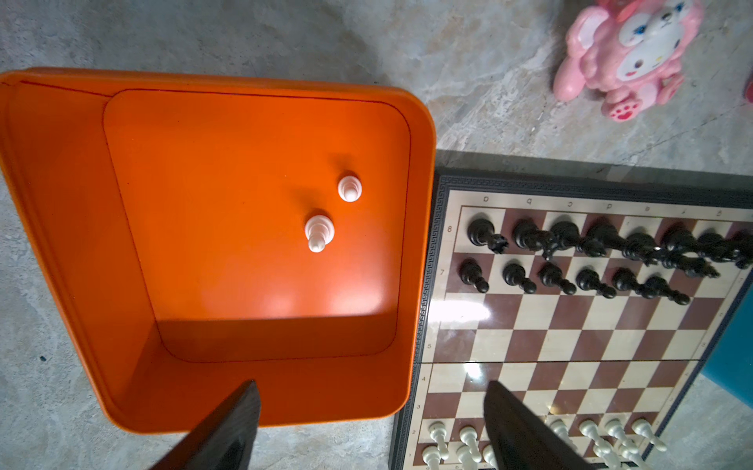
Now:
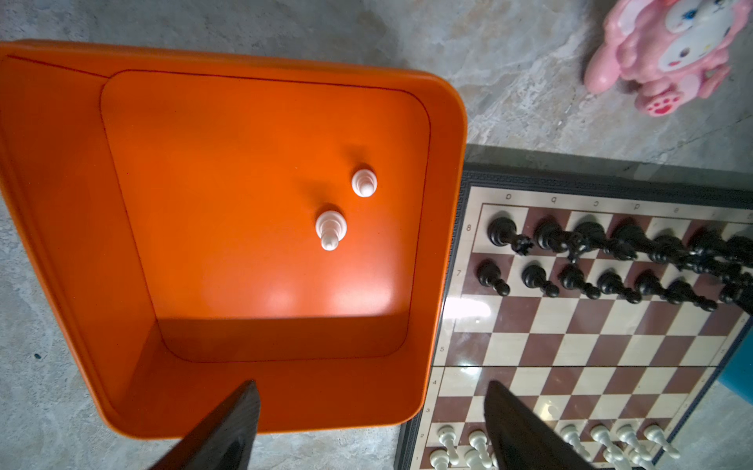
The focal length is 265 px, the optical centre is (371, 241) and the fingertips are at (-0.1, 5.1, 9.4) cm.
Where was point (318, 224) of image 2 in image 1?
[307, 228]
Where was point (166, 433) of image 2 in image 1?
[168, 429]
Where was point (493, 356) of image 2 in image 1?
[479, 352]
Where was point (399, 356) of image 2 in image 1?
[389, 354]
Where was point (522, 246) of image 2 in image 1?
[498, 245]
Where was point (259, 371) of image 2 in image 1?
[254, 370]
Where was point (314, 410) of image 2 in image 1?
[306, 405]
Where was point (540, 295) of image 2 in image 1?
[521, 292]
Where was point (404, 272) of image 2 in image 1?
[391, 272]
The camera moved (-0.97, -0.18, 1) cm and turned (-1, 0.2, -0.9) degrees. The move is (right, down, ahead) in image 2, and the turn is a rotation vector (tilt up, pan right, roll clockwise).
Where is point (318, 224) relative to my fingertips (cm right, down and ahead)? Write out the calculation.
Match in image 1: (307, 228)
Lens distortion: small
Corrected for the turn = (307, 228) rotated by (1, -0.2, 0.9) degrees = (306, 222)
Disparity in x = 306 - 318 = -12 px
Pixels from centre = 306 - 371 = -65 px
Depth = (focal length × move right - pixels from centre × move ahead) / disparity = (265 × (-0.97) - (-65) × 1) / (-12) = (-257.05 - (-65)) / (-12) = -192.05 / (-12) = 16.0 cm
Right of the camera = (x - centre x) × depth / focal length = (318 - 371) × 16.0 / 265 = -3.2 cm
Down from the camera = (y - centre y) × depth / focal length = (224 - 241) × 16.0 / 265 = -1.0 cm
Offset = (right, down, depth) - fingertips = (-3.2, -1.0, 16.0) - (-0.1, 5.1, 9.4) = (-3.1, -6.1, 6.6) cm
Would the fingertips close on that exact spot? no
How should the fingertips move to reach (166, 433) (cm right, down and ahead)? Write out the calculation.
Match in image 1: (168, 429)
Lens distortion: small
Corrected for the turn = (168, 429) rotated by (1, -0.2, 0.9) degrees = (166, 419)
Disparity in y = 419 - 433 = -14 px
Pixels from centre = 419 - 241 = 178 px
Depth = (focal length × move down - pixels from centre × move ahead) / disparity = (265 × (-0.18) - 178 × 1) / (-14) = (-47.7 - 178) / (-14) = -225.7 / (-14) = 16.1 cm
Right of the camera ≈ -12.5 cm
Down from the camera ≈ 11.0 cm
Offset = (right, down, depth) - fingertips = (-12.5, 11.0, 16.1) - (-0.1, 5.1, 9.4) = (-12.4, 5.9, 6.7) cm
Would the fingertips close on that exact spot? no
